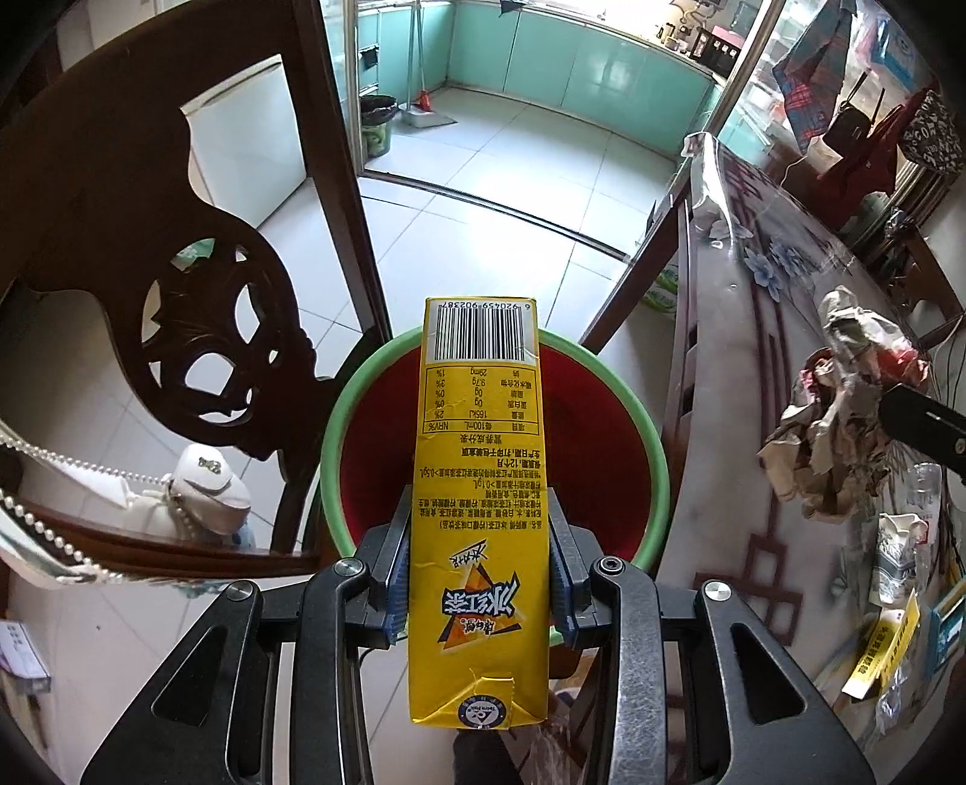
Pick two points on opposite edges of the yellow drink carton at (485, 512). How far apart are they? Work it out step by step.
Real span: about 3.5 cm
Opposite edges: (411, 511), (547, 514)
Span in the image = sqrt((547 - 411)^2 + (514 - 511)^2) = 136 px
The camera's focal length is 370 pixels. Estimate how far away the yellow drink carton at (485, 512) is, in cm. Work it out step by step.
Depth = focal length * real span / span in the image = 370 * 3.5 / 136 = 9.5 cm
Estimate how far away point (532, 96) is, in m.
1.87
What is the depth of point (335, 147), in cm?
25.5
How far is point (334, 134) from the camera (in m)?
0.25
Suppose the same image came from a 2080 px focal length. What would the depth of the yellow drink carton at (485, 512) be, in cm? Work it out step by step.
Depth = focal length * real span / span in the image = 2080 * 3.5 / 136 = 53.5 cm
